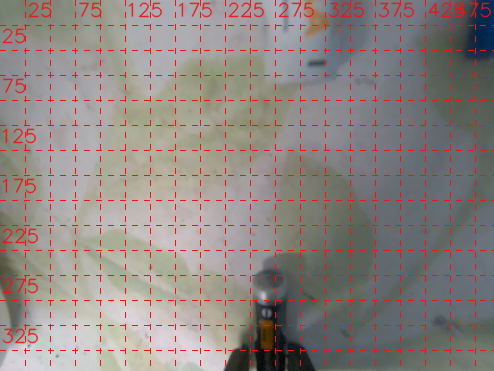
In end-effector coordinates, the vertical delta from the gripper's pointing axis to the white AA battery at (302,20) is 0.09 meters up.
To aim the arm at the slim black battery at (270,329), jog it 0.00 meters right and 0.02 meters up.
